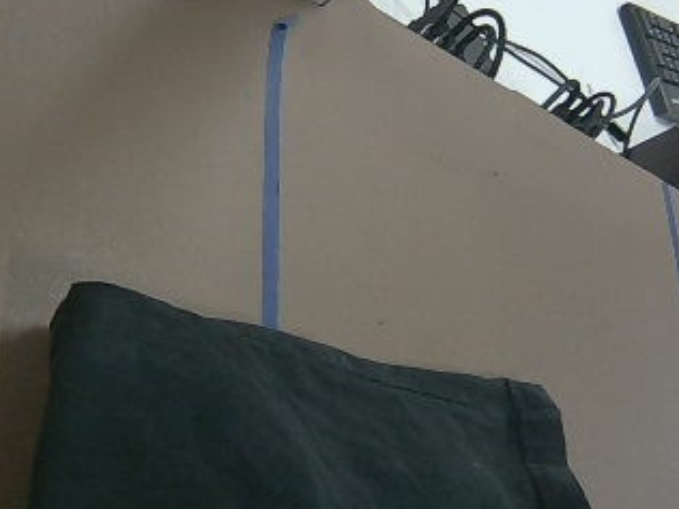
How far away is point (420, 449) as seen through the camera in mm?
496

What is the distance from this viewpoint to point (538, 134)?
709mm

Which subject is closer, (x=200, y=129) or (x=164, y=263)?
(x=164, y=263)

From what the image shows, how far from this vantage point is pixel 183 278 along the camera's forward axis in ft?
1.451

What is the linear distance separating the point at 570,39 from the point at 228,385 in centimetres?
75.0

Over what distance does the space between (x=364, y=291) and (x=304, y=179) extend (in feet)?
0.217

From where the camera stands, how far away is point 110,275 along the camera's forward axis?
41.5cm

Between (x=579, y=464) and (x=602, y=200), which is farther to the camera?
(x=602, y=200)

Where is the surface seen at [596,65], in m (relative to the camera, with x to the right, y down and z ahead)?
(0.267, -0.197, 1.057)

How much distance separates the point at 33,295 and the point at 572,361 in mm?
364

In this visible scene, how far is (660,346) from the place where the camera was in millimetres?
716

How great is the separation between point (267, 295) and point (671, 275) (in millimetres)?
409

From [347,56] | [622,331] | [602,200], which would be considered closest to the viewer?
[347,56]

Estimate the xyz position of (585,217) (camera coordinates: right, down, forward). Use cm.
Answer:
(17.1, -2.6, 71.1)

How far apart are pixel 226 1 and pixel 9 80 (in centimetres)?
15.2

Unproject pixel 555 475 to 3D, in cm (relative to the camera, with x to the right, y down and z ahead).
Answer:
(11.6, 11.9, 55.2)

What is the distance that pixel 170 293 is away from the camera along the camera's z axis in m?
0.435

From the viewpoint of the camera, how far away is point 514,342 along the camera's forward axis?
598mm

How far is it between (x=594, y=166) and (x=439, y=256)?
223 mm

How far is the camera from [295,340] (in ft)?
1.531

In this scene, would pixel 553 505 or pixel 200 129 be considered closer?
pixel 200 129

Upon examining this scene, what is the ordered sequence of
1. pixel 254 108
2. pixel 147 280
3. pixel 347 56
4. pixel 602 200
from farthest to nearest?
pixel 602 200
pixel 347 56
pixel 254 108
pixel 147 280

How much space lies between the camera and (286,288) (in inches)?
19.09
